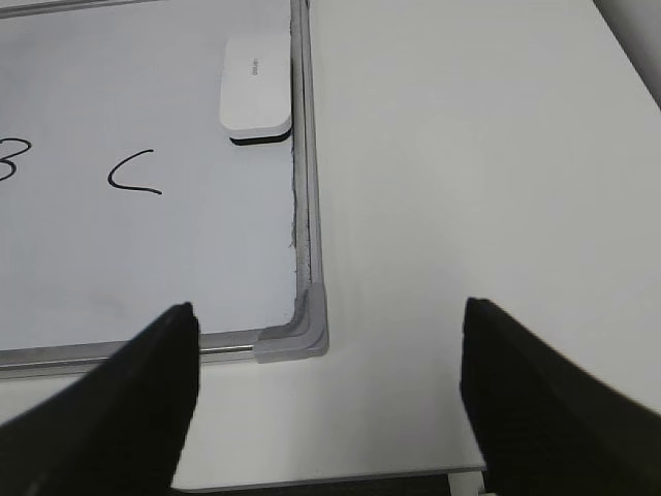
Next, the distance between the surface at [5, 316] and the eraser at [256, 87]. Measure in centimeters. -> around 26.1 cm
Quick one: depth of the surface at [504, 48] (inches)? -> around 19.8 in
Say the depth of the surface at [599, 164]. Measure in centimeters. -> around 40.8 cm
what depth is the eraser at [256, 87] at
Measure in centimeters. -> around 43.8 cm
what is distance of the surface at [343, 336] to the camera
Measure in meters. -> around 0.343 m
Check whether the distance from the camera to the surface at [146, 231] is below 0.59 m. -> yes
